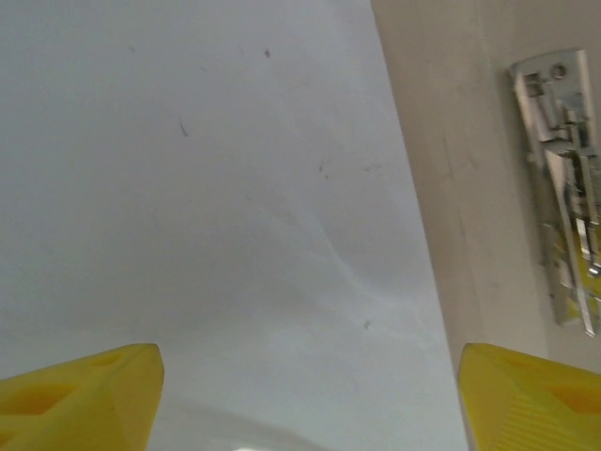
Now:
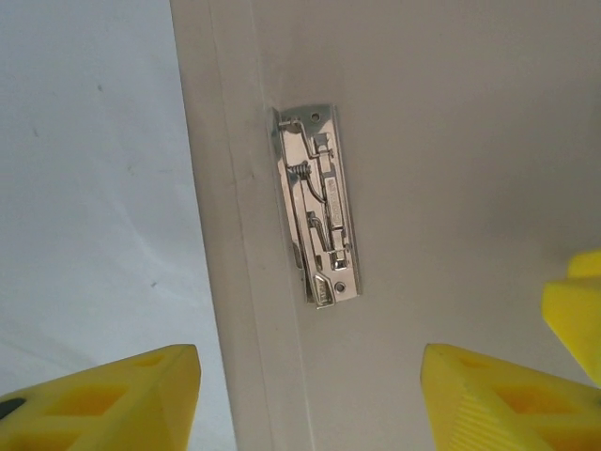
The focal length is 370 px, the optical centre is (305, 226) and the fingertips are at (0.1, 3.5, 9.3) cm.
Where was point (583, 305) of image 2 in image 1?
out of view
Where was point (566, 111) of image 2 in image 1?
out of view
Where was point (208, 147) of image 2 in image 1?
[418, 126]
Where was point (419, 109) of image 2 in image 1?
out of view
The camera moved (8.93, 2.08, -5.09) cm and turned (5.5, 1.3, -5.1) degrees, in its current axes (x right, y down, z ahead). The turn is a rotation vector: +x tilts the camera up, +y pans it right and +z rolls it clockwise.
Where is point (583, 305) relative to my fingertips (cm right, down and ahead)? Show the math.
In image 1: out of view, so can't triangulate
Depth by eye ≈ 13.0 cm
Right of the camera = (x − centre x) × depth / focal length = (583 − 305) × 13.0 / 370 = 9.8 cm
Down from the camera = (y − centre y) × depth / focal length = (305 − 226) × 13.0 / 370 = 2.8 cm
Offset = (right, down, depth) − fingertips = (9.8, 2.8, 13.0) − (0.1, 3.5, 9.3) = (9.7, -0.7, 3.7) cm
Between the fingers? no
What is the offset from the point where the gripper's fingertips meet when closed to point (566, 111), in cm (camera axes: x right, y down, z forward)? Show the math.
In image 1: out of view, so can't triangulate
Depth by eye ≈ 21.1 cm
Right of the camera ≈ 15.2 cm
Down from the camera ≈ -6.6 cm
Offset = (right, down, depth) − fingertips = (15.2, -6.6, 21.1) − (0.1, 3.5, 9.3) = (15.1, -10.1, 11.8) cm
Between the fingers? no
